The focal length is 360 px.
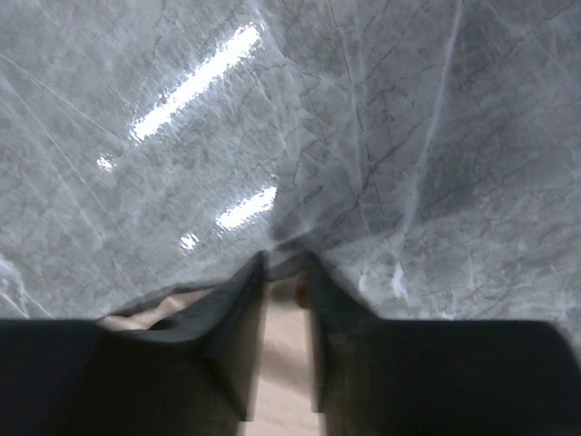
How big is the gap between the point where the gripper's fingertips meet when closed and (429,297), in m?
0.068

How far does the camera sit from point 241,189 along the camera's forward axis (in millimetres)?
143

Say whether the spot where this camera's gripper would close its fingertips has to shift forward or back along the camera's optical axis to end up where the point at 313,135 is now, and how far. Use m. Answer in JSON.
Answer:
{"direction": "back", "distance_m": 0.025}

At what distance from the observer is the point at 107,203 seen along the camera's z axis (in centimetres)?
16.0

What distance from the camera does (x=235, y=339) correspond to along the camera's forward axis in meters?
0.084

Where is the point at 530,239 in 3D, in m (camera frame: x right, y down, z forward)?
(0.088, 0.009, 0.133)

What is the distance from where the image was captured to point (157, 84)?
0.403 ft

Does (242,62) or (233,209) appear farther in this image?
(233,209)

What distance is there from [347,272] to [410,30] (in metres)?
0.098

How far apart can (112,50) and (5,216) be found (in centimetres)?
11.6

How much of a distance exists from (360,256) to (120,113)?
0.110 m

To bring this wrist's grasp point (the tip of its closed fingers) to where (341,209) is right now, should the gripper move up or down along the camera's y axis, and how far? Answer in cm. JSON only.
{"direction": "up", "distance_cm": 2.1}

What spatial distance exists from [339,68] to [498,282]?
0.109 meters

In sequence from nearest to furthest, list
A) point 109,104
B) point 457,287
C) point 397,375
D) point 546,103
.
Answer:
point 397,375 < point 546,103 < point 109,104 < point 457,287

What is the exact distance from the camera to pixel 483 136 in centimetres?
11.4

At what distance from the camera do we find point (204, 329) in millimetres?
72

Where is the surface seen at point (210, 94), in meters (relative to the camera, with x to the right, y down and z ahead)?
(-0.030, -0.042, 0.122)

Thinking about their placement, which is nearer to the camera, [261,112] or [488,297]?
[261,112]

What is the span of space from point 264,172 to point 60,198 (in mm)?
101

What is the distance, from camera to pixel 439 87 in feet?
0.354

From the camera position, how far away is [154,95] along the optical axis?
0.412ft

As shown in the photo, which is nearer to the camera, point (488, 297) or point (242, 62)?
point (242, 62)

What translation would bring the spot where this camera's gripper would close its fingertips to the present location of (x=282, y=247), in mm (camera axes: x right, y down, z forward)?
(-1, -5, 8)

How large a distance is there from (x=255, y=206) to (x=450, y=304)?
0.321 feet

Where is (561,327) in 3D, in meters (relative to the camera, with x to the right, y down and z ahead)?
(0.118, 0.050, 0.157)

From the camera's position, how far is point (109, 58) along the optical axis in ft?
0.395

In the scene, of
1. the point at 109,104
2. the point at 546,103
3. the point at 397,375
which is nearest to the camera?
the point at 397,375
